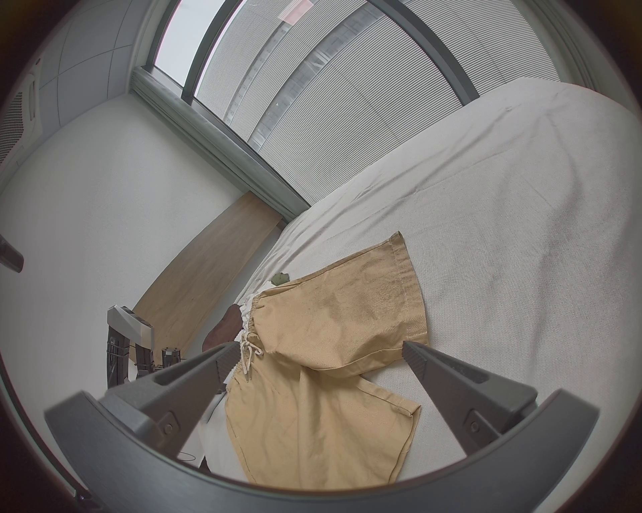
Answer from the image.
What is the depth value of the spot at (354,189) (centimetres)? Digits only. 78.5
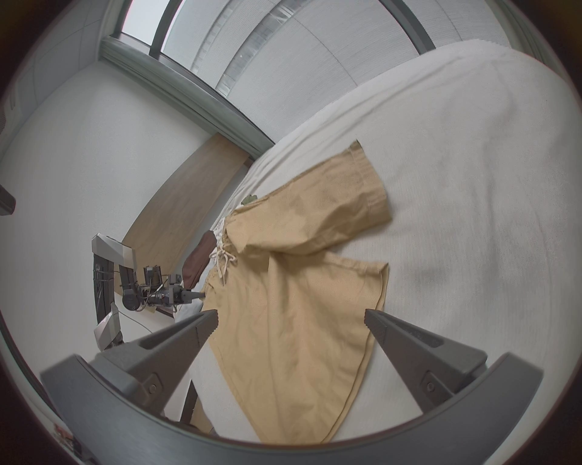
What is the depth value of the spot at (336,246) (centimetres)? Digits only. 19.8
